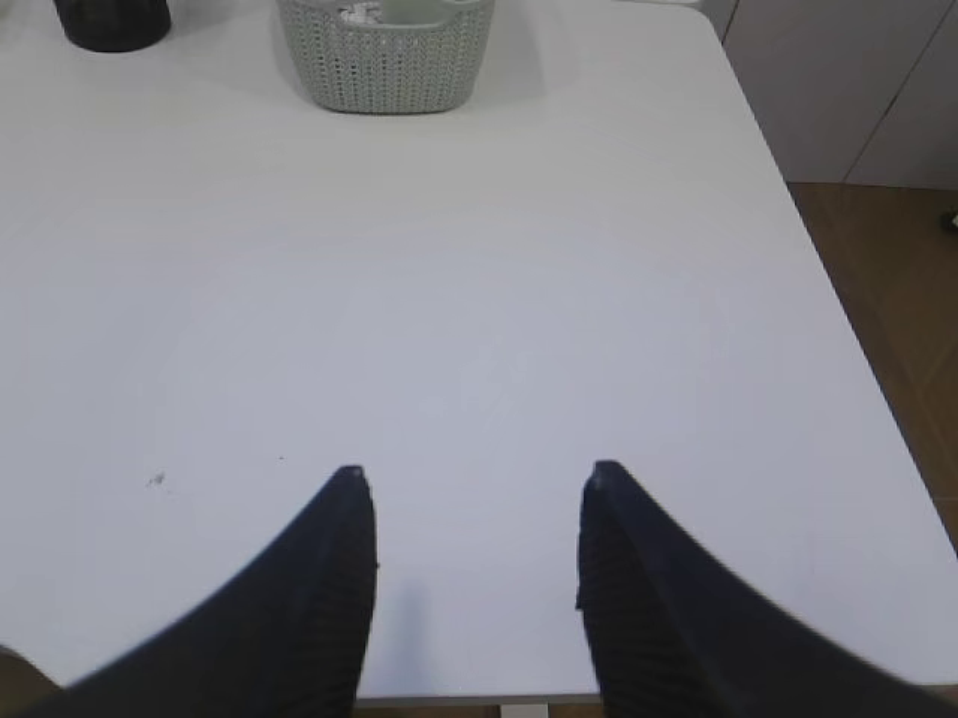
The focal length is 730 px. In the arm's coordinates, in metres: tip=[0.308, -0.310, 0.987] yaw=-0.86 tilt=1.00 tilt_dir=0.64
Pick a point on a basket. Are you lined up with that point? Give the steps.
Basket: at (386, 60)
Going straight down, the gripper lands at: (413, 680)
Error right in the image ≈ -0.028 m
Error up in the image ≈ 0.380 m
Image right, in the arm's axes = (cos(yaw), sin(yaw)) = (cos(-0.86), sin(-0.86)) = (0.652, -0.758)
Image up, in the arm's axes = (-sin(yaw), cos(yaw)) = (0.758, 0.652)
Move = error right × image right + error up × image up = -0.028 × (0.652, -0.758) + 0.380 × (0.758, 0.652) = (0.270, 0.269) m
Target = tip + move = (0.308, -0.310) + (0.270, 0.269) = (0.578, -0.041) m
Distance to move = √(0.270² + 0.269²) = 0.381 m
Lined up (within 0.02 m)? 0.381 ≥ 0.02, so no
